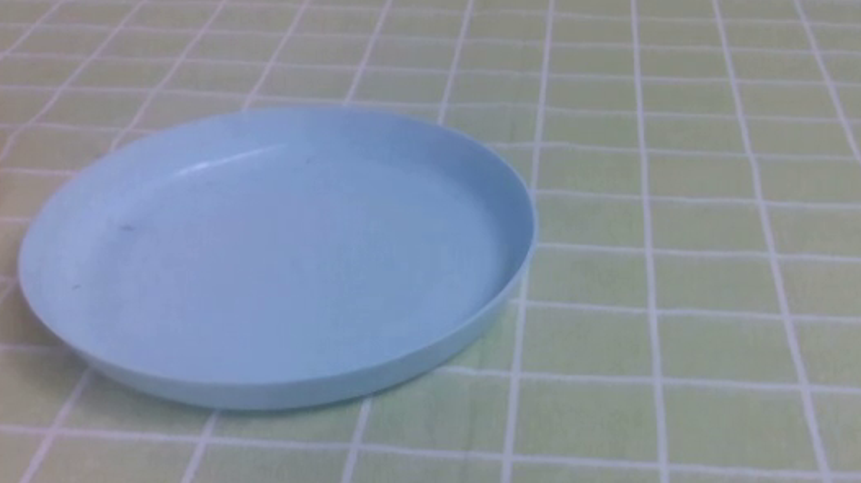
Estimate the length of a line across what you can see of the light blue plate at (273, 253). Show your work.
Physical span: about 17.8 cm
Opposite edges: (18, 268), (529, 251)
Span in pixels = sqrt((529 - 18)^2 + (268 - 251)^2) = 511 px
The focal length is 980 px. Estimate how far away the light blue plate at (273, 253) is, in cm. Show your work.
Distance from the camera = focal length * physical span / span in pixels = 980 * 17.8 / 511 = 34.1 cm
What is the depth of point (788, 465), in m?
0.306
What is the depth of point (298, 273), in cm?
36.7
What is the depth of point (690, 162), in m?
0.436
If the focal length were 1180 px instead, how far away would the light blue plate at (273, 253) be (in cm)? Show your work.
Distance from the camera = focal length * physical span / span in pixels = 1180 * 17.8 / 511 = 41.1 cm
